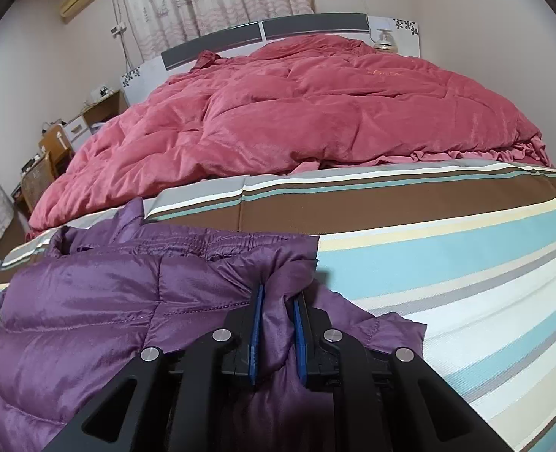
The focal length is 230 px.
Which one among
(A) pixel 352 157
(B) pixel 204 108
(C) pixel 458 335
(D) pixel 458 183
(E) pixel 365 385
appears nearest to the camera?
(E) pixel 365 385

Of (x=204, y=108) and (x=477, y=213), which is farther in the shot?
(x=204, y=108)

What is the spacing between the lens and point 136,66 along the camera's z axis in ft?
5.280

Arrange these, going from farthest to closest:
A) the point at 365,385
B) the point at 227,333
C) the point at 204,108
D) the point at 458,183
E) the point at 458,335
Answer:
the point at 204,108 → the point at 458,183 → the point at 458,335 → the point at 227,333 → the point at 365,385

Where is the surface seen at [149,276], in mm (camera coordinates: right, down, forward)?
(-88, 34, 141)

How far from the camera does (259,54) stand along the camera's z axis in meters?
1.349

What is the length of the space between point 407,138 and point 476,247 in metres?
0.291

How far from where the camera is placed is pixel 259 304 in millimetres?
98

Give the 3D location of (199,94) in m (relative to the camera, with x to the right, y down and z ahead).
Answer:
(-0.234, -0.394, 0.601)

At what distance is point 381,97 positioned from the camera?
470mm

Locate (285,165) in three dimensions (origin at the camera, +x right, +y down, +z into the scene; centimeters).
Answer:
(1.1, -8.9, 34.0)

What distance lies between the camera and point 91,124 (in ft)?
5.120

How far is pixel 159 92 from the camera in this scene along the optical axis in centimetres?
107.9

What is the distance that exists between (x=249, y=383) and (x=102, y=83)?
2.926 m

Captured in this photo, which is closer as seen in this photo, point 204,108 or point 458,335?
point 458,335

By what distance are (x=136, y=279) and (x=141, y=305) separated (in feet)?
0.063

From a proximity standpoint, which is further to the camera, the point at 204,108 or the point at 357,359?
the point at 204,108

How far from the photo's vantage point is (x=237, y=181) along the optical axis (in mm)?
257

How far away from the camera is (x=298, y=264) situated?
0.119m

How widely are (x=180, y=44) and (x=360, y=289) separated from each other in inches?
92.22

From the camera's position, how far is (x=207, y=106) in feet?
1.850

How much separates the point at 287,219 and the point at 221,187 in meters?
0.099

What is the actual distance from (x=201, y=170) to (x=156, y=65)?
213.6 centimetres
